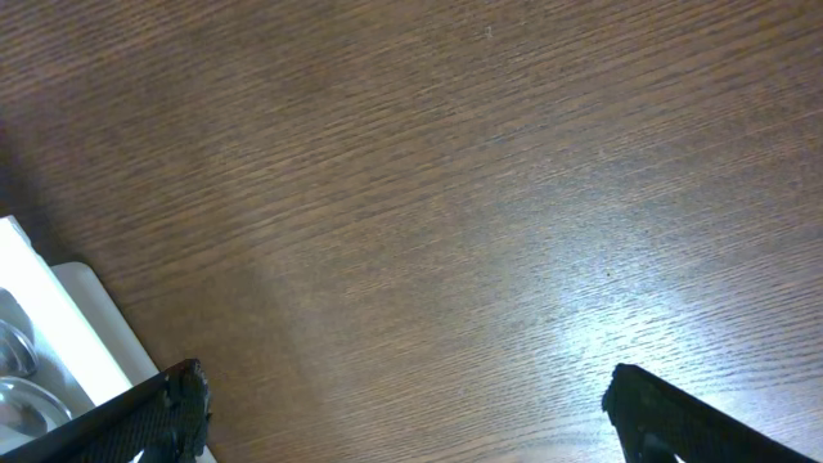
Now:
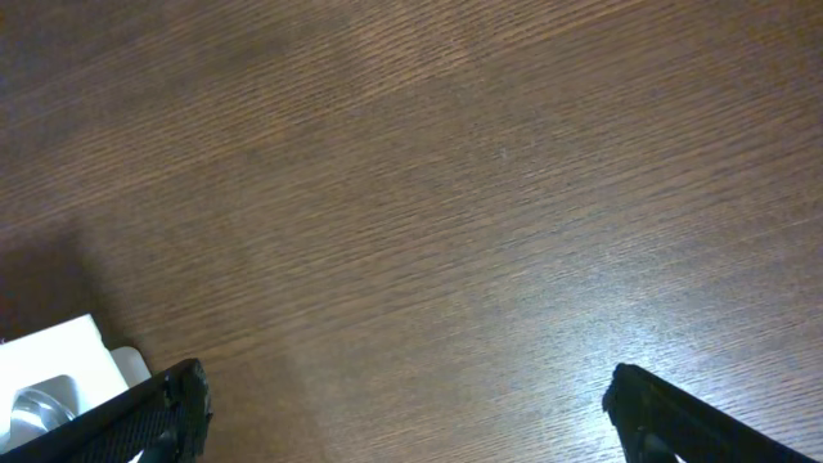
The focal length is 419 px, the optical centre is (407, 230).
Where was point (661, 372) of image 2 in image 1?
[651, 280]
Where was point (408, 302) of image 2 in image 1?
[383, 208]
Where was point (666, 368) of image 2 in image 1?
[656, 274]
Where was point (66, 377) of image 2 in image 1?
[5, 291]
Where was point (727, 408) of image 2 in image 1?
[713, 315]
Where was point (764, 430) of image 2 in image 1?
[748, 334]
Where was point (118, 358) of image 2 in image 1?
[63, 274]
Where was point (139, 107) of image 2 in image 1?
out of view
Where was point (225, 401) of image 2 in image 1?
[191, 319]
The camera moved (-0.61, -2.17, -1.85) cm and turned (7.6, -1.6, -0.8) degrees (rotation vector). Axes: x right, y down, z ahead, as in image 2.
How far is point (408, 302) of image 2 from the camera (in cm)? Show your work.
Same point in image 1: (383, 208)
Lens distortion: small
Corrected for the turn = (383, 208) rotated by (-7.6, 1.6, 0.8) degrees = (395, 263)
Parallax in y = 263 - 302 = -39 px
Pixels from centre = 263 - 230 = 33 px
Depth = (focal length * move down - pixels from centre * move ahead) / parallax = (419 * (-2.17) - 33 * (-1.85)) / (-39) = (-909.23 - (-61.05)) / (-39) = -848.18 / (-39) = 21.7 cm
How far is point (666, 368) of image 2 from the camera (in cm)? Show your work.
Same point in image 1: (656, 274)
Lens distortion: small
Corrected for the turn = (656, 274) rotated by (-7.6, 1.6, 0.8) degrees = (677, 336)
Parallax in y = 336 - 368 = -32 px
Pixels from centre = 336 - 230 = 106 px
Depth = (focal length * move down - pixels from centre * move ahead) / parallax = (419 * (-2.17) - 106 * (-1.85)) / (-32) = (-909.23 - (-196.1)) / (-32) = -713.13 / (-32) = 22.3 cm
